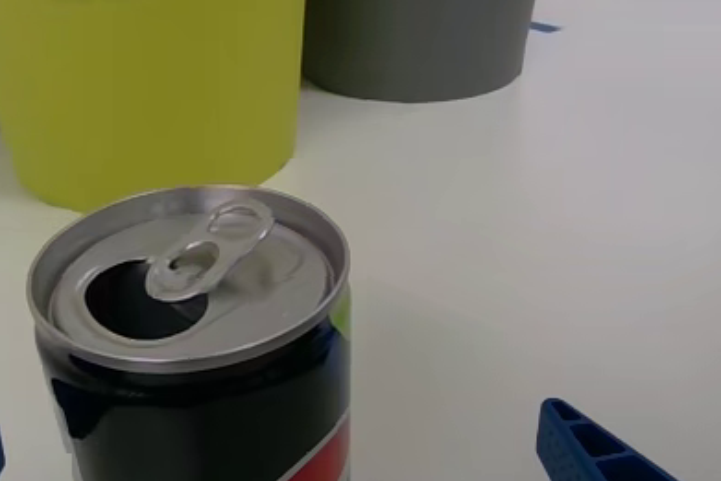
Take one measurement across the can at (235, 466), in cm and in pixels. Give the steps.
Physical size: about 4.8 cm
Endpoints: (72, 466), (349, 466)
Size in pixels = 349 - 72 = 277 px
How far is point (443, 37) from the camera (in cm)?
44.3
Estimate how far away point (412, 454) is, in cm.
21.4
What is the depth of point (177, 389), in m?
0.101
